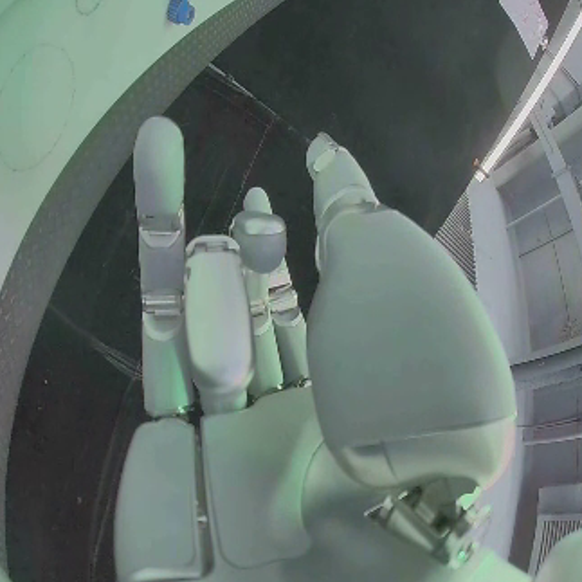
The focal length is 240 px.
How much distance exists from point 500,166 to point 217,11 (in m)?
3.402

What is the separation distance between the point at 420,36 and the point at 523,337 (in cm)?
235.0

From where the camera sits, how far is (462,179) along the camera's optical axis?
921 millimetres

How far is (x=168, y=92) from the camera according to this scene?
238 millimetres

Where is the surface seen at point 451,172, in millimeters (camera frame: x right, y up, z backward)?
(748, 431, -910)

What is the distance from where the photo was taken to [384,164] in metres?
0.932

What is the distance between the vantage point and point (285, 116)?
84.0 cm

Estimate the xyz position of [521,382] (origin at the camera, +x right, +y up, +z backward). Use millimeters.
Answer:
(1758, -680, -1327)

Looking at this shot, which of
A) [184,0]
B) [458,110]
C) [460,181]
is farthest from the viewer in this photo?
[460,181]

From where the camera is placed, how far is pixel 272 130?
0.801 meters

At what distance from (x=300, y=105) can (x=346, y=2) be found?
1.203 feet

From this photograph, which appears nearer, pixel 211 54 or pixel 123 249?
pixel 211 54

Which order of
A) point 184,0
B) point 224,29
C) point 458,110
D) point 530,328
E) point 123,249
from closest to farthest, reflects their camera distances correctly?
1. point 184,0
2. point 224,29
3. point 123,249
4. point 458,110
5. point 530,328

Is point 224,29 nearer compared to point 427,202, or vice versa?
point 224,29

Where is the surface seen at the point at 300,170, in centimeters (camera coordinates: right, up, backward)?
(2.8, 34.9, -83.3)

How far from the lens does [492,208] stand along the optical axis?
76.66 inches

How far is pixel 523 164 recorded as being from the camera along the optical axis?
6.230ft

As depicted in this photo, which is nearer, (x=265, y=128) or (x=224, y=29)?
(x=224, y=29)

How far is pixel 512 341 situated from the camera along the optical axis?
1.533 metres

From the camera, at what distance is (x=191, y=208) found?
0.701 m

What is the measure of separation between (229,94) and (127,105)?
0.708 metres

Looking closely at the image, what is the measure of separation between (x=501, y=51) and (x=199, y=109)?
4.112ft

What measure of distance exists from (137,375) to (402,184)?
3.817 feet
